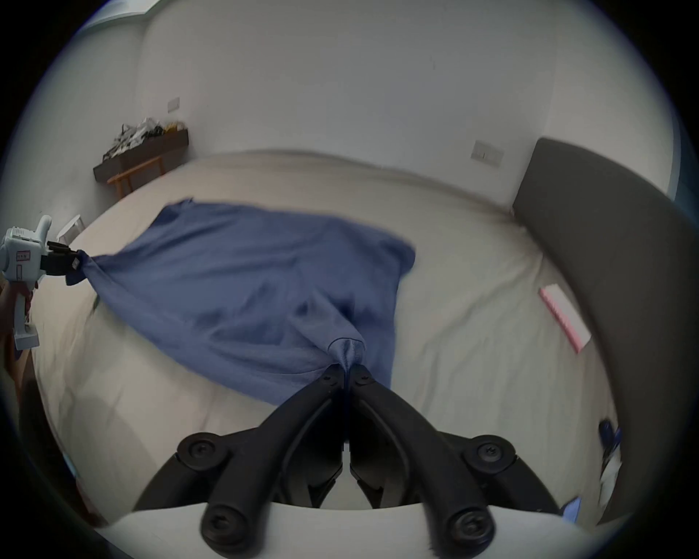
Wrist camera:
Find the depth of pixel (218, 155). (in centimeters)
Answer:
102.8 centimeters
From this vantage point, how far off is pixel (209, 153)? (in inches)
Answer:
42.7 inches
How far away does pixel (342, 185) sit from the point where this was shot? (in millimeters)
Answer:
675 millimeters
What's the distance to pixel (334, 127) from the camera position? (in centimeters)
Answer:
90.1 centimeters
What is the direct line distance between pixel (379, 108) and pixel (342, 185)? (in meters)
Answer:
0.562 meters
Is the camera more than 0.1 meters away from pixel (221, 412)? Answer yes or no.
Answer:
Yes
